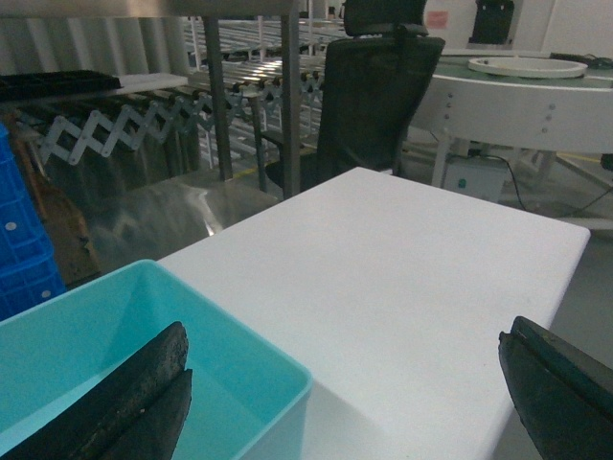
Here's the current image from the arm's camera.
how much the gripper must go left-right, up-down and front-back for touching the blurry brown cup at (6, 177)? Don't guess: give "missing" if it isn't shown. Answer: missing
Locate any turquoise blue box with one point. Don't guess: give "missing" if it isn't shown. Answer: (252, 356)
